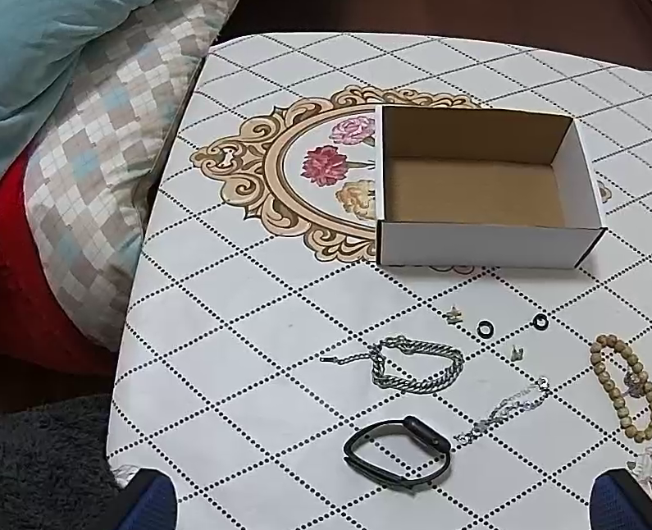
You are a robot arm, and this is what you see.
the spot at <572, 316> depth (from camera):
39 centimeters
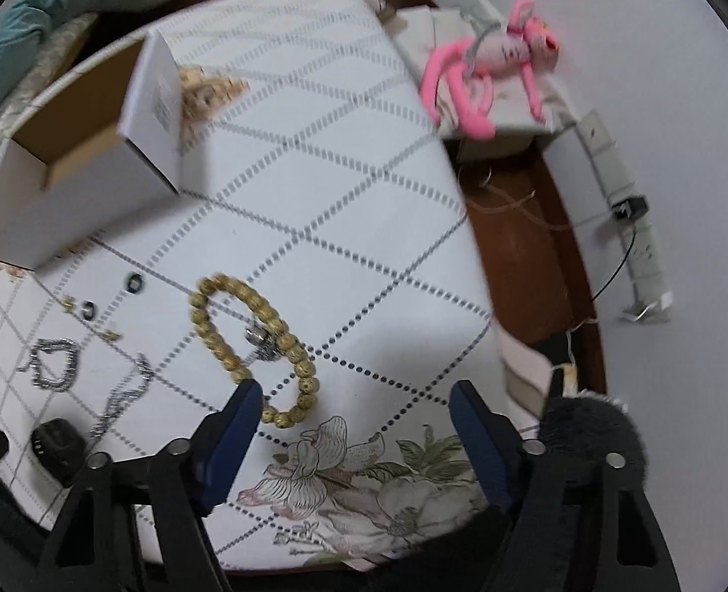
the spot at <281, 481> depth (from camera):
15 centimeters
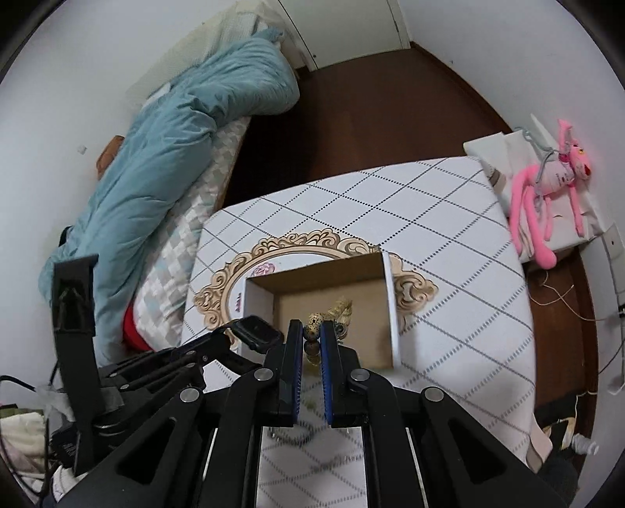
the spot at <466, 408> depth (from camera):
20 centimeters
